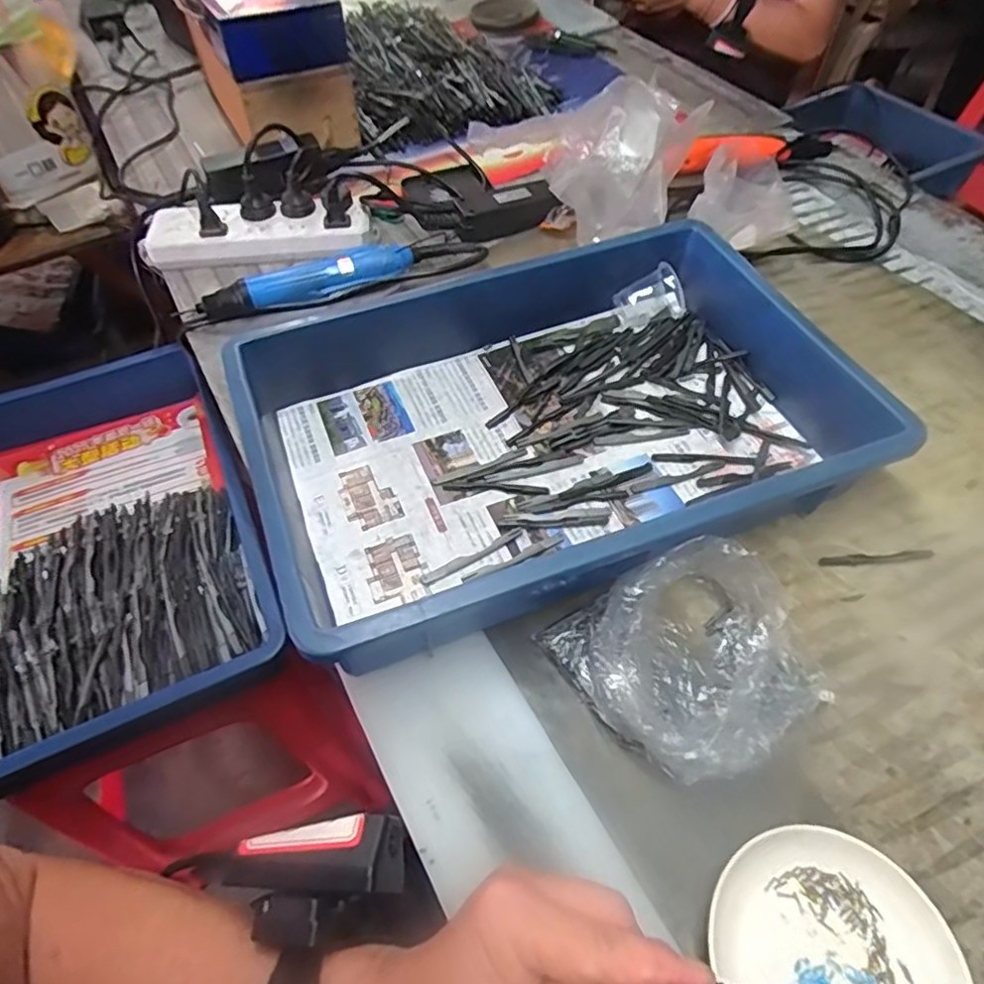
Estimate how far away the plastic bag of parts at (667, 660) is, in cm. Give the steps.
Edge pixels: (630, 572), (761, 764)
Actual size ≈ 14.2 cm
Apparent size = √((761 - 630)² + (764 - 572)²) = 232 px
Focal length ≈ 630 px
Depth = focal length · actual size / apparent size = 630 · 14.2 / 232 = 38.6 cm
